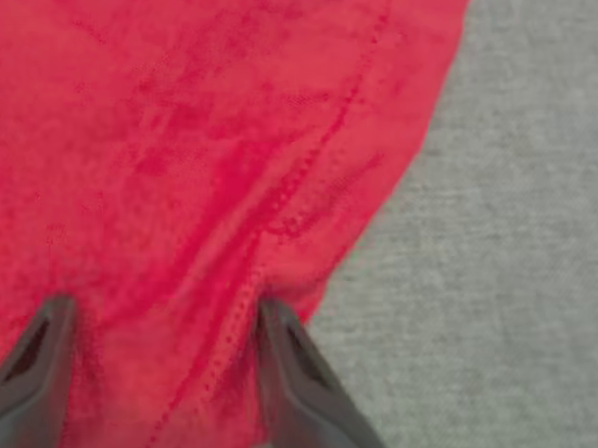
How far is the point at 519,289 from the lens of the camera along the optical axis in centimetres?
11.2

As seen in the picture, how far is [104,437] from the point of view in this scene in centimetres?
8.3

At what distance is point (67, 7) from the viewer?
0.115 meters

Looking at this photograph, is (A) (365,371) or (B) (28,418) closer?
(B) (28,418)

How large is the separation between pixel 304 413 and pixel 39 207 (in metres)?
0.063

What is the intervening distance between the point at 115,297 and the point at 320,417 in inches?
1.69

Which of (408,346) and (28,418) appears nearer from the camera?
(28,418)

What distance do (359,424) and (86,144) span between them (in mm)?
74

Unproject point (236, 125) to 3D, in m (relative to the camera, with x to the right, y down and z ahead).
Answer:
(-0.013, -0.021, 0.114)

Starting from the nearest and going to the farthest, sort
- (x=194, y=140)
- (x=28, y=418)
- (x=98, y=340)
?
(x=28, y=418) → (x=98, y=340) → (x=194, y=140)

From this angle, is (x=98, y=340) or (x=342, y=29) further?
(x=342, y=29)

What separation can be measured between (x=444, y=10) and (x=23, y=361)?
0.121 meters

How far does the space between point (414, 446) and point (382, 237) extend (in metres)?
0.039

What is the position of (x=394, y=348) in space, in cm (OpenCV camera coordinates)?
(1.7, 2.3, 10.1)

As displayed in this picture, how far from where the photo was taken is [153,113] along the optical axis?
0.111 metres

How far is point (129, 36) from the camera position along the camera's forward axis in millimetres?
116

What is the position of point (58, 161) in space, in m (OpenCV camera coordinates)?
(-0.048, -0.013, 0.101)

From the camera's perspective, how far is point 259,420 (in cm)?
9.2

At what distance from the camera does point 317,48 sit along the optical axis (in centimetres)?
12.6

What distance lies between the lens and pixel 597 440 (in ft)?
0.339

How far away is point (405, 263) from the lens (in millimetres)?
108

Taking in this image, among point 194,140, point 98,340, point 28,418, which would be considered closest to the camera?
point 28,418

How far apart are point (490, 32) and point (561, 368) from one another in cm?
7.6
